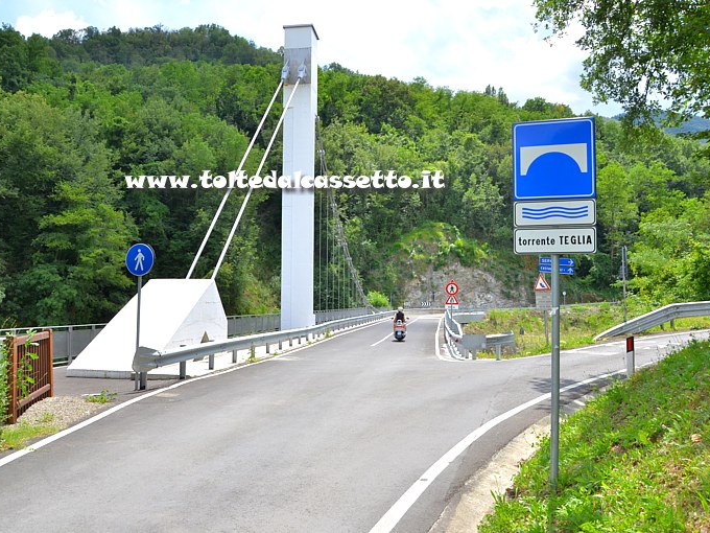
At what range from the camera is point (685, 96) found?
11.9m

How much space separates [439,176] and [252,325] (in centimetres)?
4940

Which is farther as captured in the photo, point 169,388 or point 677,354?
point 169,388

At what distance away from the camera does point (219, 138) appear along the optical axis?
54763 millimetres

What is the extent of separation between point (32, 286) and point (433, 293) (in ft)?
169

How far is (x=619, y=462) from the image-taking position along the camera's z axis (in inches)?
186

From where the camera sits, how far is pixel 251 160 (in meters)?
52.3

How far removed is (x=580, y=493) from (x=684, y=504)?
806 millimetres

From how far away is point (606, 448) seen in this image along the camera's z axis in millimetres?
5183

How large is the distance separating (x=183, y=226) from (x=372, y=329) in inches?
862

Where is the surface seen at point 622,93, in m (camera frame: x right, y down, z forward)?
(6.23, -4.02, 14.13)

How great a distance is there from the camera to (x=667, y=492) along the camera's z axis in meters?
3.82

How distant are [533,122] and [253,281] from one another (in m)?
46.1

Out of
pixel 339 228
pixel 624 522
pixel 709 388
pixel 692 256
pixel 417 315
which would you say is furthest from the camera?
pixel 417 315

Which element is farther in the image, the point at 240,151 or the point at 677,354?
the point at 240,151

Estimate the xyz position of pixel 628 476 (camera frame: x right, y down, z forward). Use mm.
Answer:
(1930, 1481, 4295)

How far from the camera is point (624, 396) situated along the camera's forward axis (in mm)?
6999

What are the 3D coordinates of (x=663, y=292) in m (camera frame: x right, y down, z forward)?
(14.56, 1.21, 28.70)

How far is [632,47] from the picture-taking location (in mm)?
13409

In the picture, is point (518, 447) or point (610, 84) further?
point (610, 84)

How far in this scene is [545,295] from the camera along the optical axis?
19.4 m

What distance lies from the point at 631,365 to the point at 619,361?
18.1ft

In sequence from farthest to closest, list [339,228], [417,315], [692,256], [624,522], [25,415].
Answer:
[417,315]
[339,228]
[692,256]
[25,415]
[624,522]
